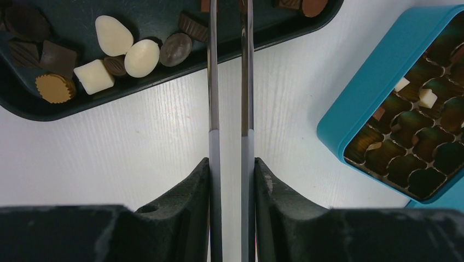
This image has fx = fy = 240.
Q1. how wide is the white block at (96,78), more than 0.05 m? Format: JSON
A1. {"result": false}

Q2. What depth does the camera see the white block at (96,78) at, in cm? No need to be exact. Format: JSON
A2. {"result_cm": 22}

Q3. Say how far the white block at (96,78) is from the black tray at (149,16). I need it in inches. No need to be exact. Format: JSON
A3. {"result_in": 3}

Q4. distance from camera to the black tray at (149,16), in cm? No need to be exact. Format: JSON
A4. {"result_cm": 22}

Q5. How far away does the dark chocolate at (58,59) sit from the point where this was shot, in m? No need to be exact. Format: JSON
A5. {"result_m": 0.21}

